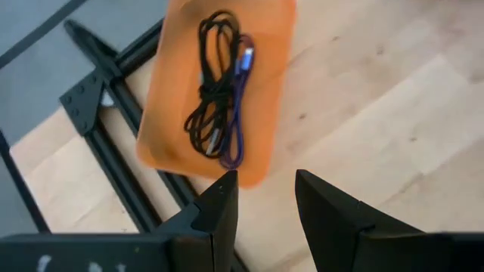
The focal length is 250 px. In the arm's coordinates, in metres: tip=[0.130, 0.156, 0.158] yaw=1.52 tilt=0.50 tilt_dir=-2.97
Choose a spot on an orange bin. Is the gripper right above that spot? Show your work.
Orange bin: pixel (266, 16)
Where the gripper would land: (271, 175)
Offset right in the image: about -0.004 m
Offset up in the image: about 0.189 m
Image right, in the arm's axes = (cos(yaw), sin(yaw)) = (cos(1.52), sin(1.52)) = (0.051, 0.999)
Image up, in the arm's axes = (-sin(yaw), cos(yaw)) = (-0.999, 0.051)
Move = offset right * image right + offset up * image up = -0.004 * (0.051, 0.999) + 0.189 * (-0.999, 0.051) = (-0.189, 0.006) m
Goal = tip + move = (0.130, 0.156) + (-0.189, 0.006) = (-0.059, 0.162) m
Distance to move = sqrt((-0.189)^2 + 0.006^2) = 0.189 m
Lined up (within 0.02 m)? 0.189 >= 0.02, so no
